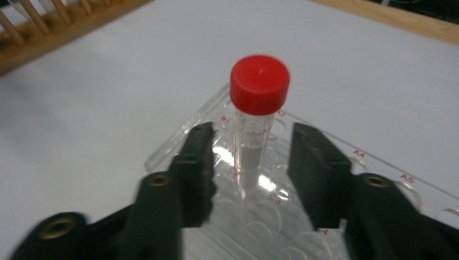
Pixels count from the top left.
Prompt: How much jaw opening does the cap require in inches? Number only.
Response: 0.7

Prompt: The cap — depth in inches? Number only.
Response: 3.1

